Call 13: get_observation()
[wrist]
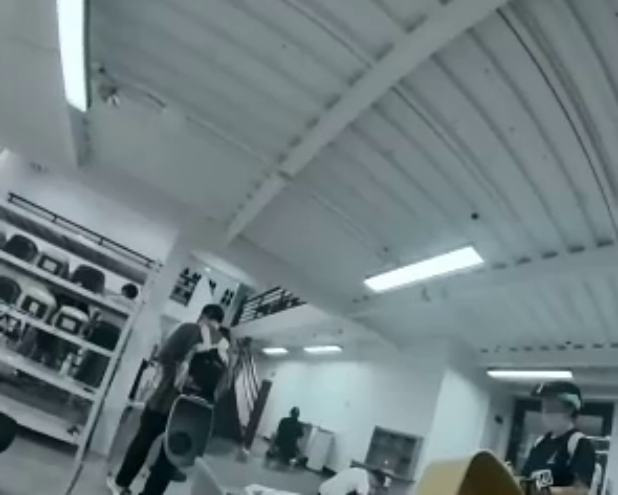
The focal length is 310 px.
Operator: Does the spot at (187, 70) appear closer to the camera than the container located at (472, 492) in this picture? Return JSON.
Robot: {"answer": false}
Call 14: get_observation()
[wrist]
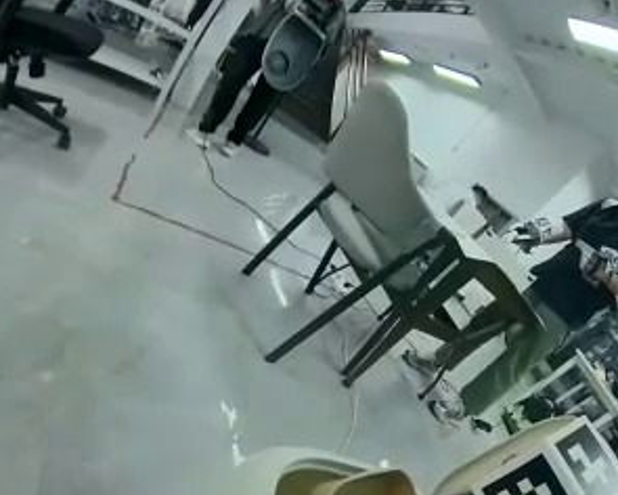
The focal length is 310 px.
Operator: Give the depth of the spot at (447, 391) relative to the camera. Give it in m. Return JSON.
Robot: {"answer_m": 1.56}
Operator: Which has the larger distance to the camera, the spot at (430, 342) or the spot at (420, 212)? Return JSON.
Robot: {"answer": "spot at (430, 342)"}
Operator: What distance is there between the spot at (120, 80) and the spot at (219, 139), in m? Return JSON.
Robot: {"answer_m": 1.14}
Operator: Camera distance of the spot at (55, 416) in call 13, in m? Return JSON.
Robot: {"answer_m": 2.39}
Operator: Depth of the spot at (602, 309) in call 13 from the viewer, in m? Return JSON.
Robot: {"answer_m": 2.66}
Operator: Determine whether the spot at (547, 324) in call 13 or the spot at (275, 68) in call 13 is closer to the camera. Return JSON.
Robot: {"answer": "spot at (275, 68) in call 13"}
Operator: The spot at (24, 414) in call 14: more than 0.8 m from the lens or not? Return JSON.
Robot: {"answer": false}
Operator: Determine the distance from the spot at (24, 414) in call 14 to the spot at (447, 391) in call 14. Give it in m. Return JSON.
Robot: {"answer_m": 1.83}
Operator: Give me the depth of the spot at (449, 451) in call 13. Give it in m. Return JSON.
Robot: {"answer_m": 3.66}
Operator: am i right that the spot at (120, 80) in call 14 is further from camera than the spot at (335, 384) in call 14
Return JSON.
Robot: {"answer": true}
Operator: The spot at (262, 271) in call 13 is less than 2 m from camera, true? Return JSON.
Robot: {"answer": false}
